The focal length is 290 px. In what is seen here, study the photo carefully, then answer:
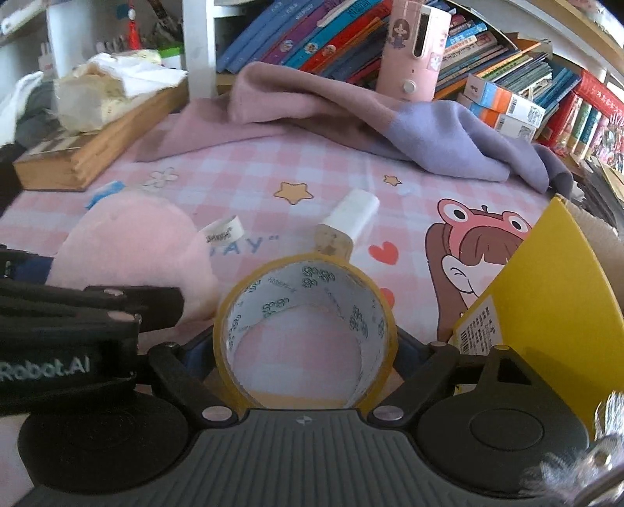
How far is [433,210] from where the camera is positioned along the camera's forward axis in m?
0.268

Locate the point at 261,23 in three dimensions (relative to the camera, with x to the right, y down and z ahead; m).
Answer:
(-0.066, -0.379, 0.351)

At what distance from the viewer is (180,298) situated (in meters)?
0.119

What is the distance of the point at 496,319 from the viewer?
0.128m

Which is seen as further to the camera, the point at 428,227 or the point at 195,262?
the point at 428,227

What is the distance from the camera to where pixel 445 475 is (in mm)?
37

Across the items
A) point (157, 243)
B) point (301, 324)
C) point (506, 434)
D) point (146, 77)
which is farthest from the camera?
point (146, 77)

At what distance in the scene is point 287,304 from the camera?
0.565 feet

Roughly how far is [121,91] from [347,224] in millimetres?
292

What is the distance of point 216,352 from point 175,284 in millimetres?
37

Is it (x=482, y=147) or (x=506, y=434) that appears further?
(x=482, y=147)

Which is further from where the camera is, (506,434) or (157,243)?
(157,243)

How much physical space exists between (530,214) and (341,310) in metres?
0.318

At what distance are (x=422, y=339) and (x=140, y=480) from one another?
179 mm

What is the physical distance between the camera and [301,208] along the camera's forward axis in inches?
9.89

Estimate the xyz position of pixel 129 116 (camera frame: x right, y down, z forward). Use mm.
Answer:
(-226, -188, 297)

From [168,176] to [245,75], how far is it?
162mm

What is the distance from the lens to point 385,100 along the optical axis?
29.2cm

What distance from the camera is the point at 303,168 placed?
11.54 inches

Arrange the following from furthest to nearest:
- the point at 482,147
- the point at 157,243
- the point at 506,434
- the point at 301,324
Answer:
1. the point at 482,147
2. the point at 301,324
3. the point at 157,243
4. the point at 506,434

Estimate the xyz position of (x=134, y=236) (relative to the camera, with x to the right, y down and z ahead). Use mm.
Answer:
(-70, -10, 107)

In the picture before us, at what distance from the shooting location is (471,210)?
0.908ft

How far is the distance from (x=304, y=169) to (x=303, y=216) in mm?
75
